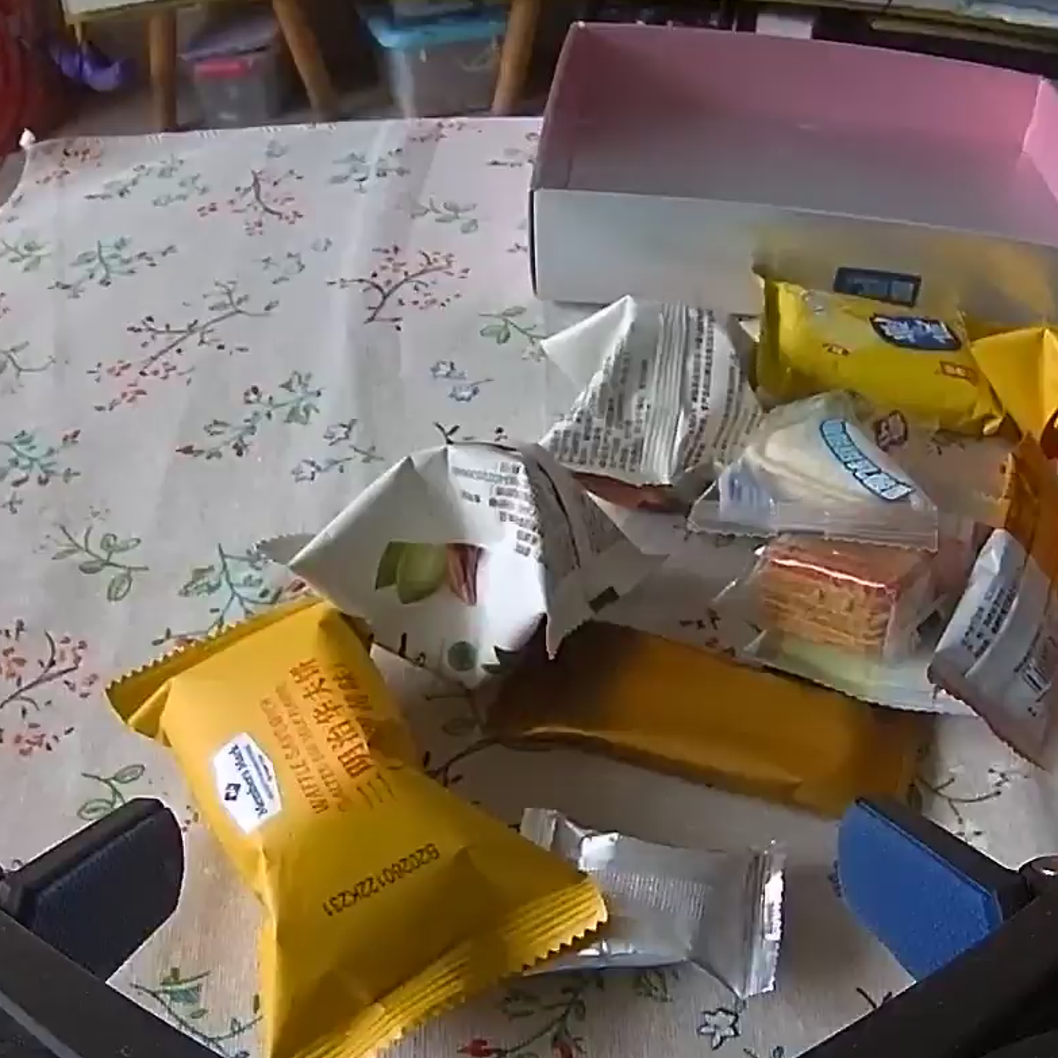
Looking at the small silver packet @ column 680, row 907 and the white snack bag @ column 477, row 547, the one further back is the white snack bag.
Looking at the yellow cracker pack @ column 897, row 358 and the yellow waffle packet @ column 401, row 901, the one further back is the yellow cracker pack.
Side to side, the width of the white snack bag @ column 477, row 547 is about 57 mm.
